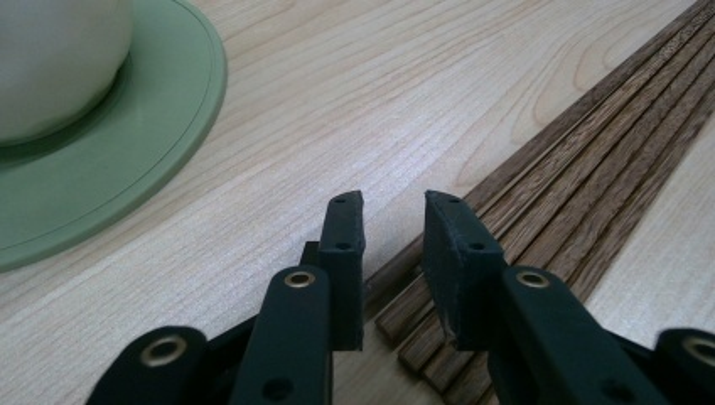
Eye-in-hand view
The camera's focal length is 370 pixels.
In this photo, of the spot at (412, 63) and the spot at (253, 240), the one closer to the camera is the spot at (253, 240).
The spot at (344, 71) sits 160 millimetres from the camera.
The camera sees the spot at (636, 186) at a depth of 130 millimetres.
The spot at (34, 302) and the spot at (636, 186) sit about 202 millimetres from each other.
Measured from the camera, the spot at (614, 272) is 114 millimetres away.
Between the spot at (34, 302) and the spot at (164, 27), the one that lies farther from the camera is the spot at (164, 27).
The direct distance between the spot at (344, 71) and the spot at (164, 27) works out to 87 millimetres.
